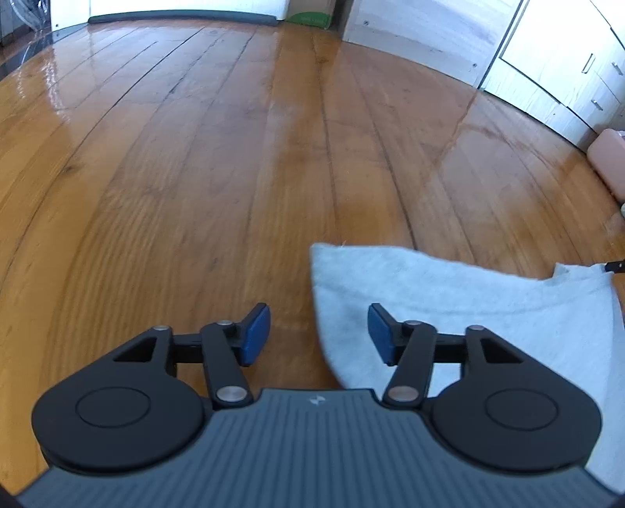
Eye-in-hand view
[request] What's the camera depth reading for the surface at (393, 279)? Use inches. No need to be exact. Don't use digits.
[reply] seven inches
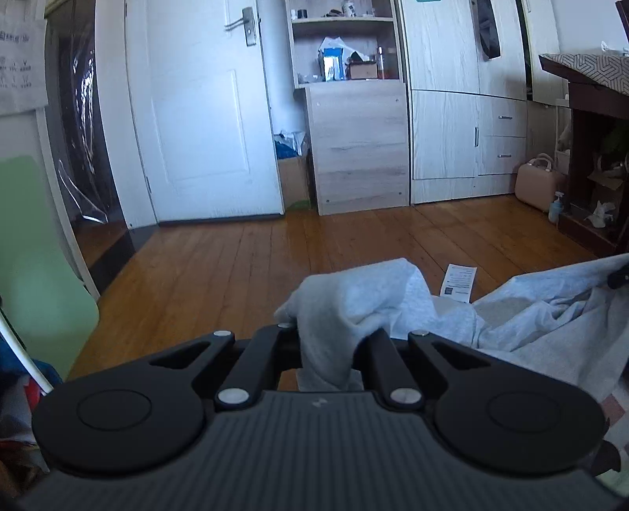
[request] What's the camera depth reading for the surface at (147, 56)? Use inches. No need to be exact. Don't use digits.
[reply] forty-two inches
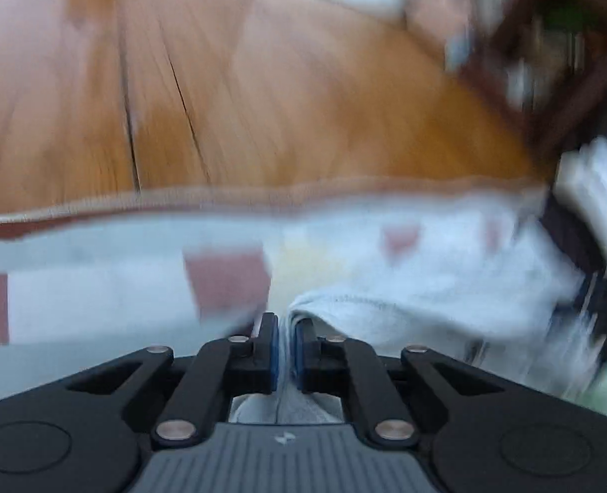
[request] What's the camera depth reading for the surface at (237, 163)? Use inches. No need to be exact. Don't use digits.
[reply] fourteen inches
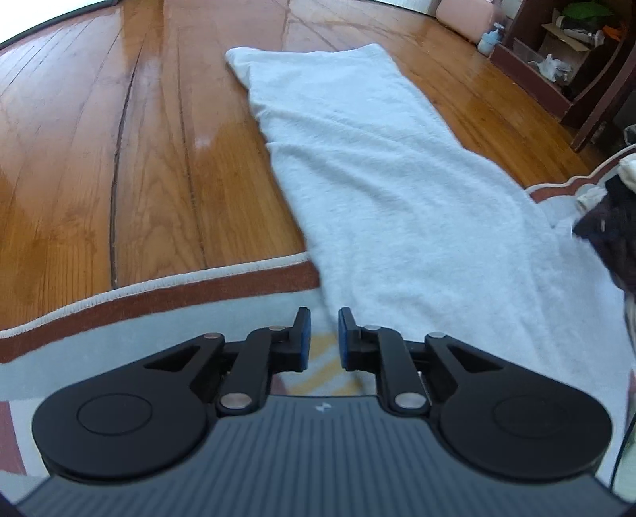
[request] What's the camera depth reading for the surface at (296, 99)? Use inches. No need to be exact. Don't use digits.
[reply] twelve inches
